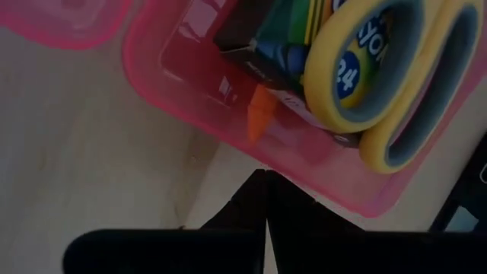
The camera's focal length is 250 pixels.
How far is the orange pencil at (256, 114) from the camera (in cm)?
13.0
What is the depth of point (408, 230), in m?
0.194
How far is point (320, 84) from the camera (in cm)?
7.9
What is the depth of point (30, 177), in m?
0.096
